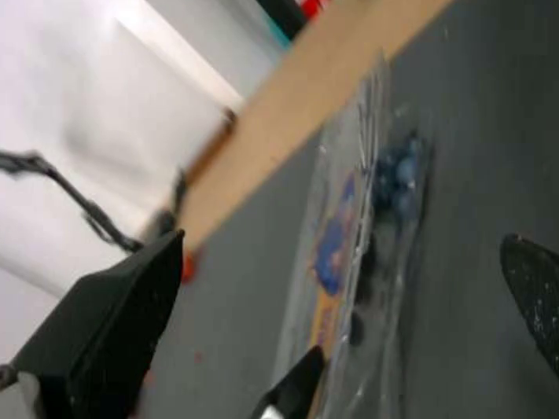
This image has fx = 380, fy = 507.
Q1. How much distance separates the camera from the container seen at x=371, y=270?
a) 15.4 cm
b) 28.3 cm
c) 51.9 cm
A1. b)

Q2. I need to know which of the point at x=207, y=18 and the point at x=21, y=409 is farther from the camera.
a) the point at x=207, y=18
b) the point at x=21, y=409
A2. a)

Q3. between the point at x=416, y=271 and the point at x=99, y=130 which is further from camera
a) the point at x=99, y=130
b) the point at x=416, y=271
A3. a)

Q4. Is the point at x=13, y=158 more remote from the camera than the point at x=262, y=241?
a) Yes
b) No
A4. a)

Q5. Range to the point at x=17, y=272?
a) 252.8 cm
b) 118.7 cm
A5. b)

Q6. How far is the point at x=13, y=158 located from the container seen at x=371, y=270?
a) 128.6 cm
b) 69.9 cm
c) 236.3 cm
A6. b)

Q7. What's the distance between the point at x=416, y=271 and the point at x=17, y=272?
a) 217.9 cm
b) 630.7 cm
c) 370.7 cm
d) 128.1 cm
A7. d)

